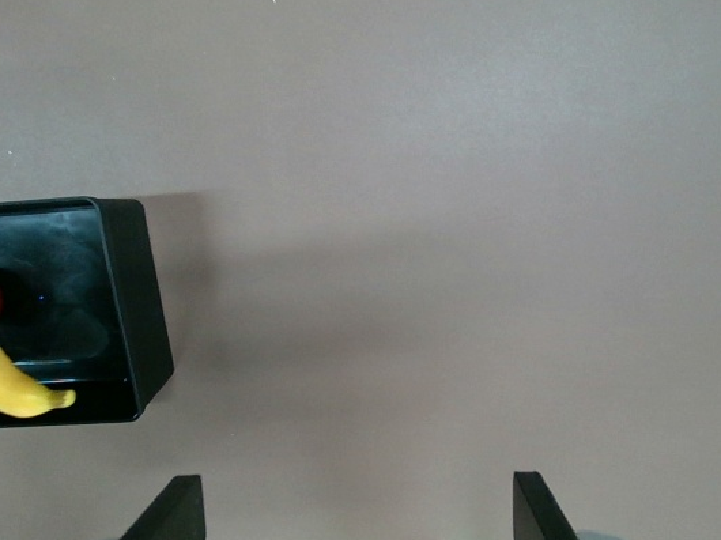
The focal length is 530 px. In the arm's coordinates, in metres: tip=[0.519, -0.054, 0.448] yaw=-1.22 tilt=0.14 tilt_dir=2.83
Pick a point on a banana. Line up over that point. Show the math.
Banana: pixel (3, 381)
Where the gripper would land: (414, 254)
Error right in the image ≈ -0.350 m
Error up in the image ≈ -0.077 m
Image right, in the arm's axes = (cos(yaw), sin(yaw)) = (cos(-1.22), sin(-1.22)) = (0.344, -0.939)
Image up, in the arm's axes = (-sin(yaw), cos(yaw)) = (0.939, 0.344)
Move = error right × image right + error up × image up = -0.350 × (0.344, -0.939) + (-0.077) × (0.939, 0.344) = (-0.193, 0.302) m
Target = tip + move = (0.519, -0.054) + (-0.193, 0.302) = (0.326, 0.248) m
Length of the move = √((-0.193)² + 0.302²) = 0.358 m
Lined up to begin with (within 0.02 m)? 0.358 ≥ 0.02, so no
